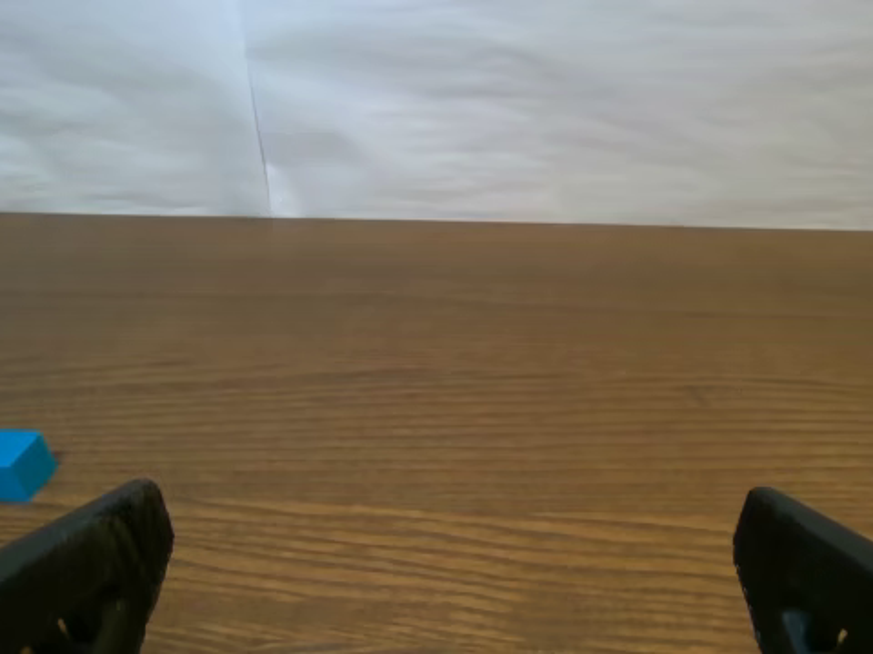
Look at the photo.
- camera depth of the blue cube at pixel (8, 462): 12.1 in
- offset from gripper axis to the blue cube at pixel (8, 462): 9.2 in left, then 5.2 in down
